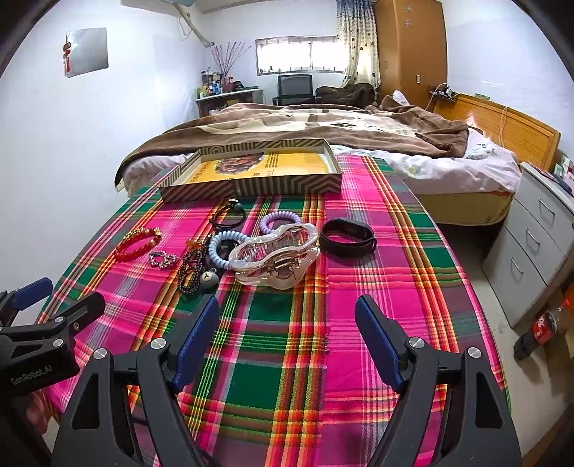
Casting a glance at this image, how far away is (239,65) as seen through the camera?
2148 mm

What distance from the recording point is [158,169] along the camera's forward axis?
0.714 metres

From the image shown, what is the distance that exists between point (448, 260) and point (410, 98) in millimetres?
2156

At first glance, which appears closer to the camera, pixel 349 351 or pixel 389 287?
pixel 349 351

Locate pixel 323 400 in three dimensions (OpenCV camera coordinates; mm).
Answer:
(27, 112, 125)

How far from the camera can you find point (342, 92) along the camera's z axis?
6.612ft

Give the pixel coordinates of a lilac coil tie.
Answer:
[278, 221]

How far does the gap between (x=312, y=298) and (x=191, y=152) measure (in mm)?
775

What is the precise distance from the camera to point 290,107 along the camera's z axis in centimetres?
169.6

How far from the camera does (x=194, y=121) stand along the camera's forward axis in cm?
100.8

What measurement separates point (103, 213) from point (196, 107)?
5.737 feet

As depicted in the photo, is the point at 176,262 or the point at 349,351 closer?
the point at 349,351

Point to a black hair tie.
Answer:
(230, 214)

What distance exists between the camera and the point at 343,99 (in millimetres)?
1982

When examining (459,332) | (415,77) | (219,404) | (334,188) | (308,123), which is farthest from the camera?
(415,77)

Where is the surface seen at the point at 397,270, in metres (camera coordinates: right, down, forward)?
(0.121, 0.032, 0.215)

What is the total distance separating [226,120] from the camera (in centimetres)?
108.7

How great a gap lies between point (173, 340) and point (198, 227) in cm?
24.7

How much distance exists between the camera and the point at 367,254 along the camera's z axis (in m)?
0.237

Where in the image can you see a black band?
[346, 237]
